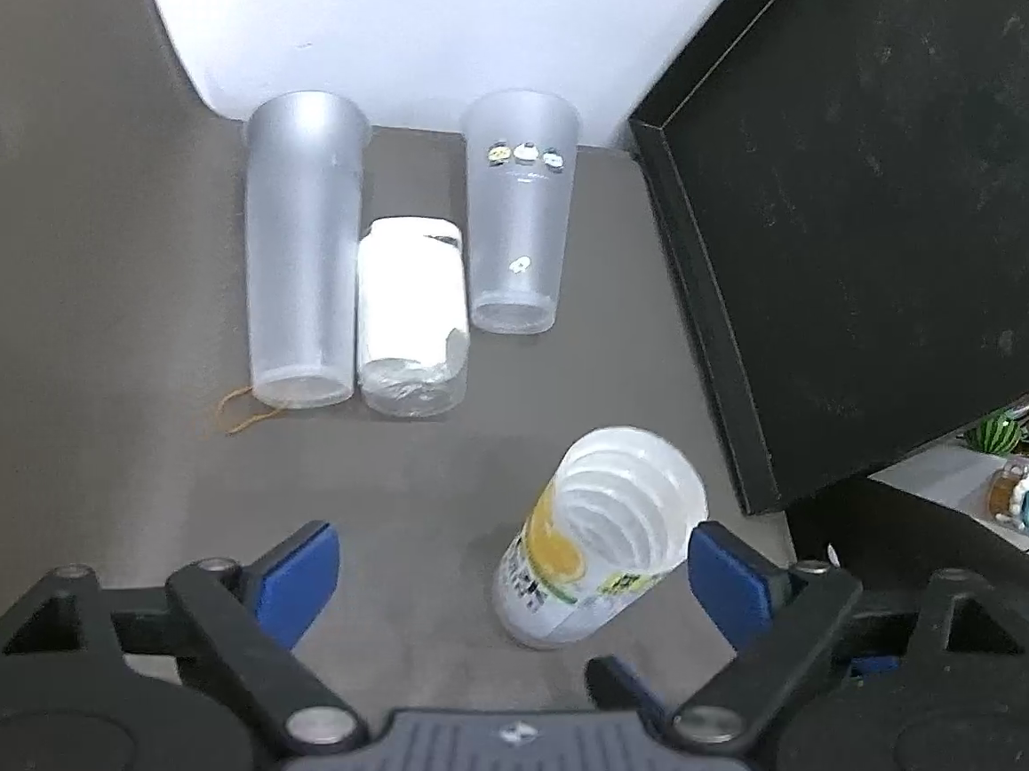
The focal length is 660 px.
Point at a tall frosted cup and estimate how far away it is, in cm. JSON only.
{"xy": [304, 252], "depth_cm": 34.5}
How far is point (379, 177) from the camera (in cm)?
45.2
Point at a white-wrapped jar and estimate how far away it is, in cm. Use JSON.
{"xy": [410, 313], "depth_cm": 34.5}
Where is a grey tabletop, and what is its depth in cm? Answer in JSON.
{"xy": [34, 313], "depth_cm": 23.7}
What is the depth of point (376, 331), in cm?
34.0
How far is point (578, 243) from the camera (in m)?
0.473
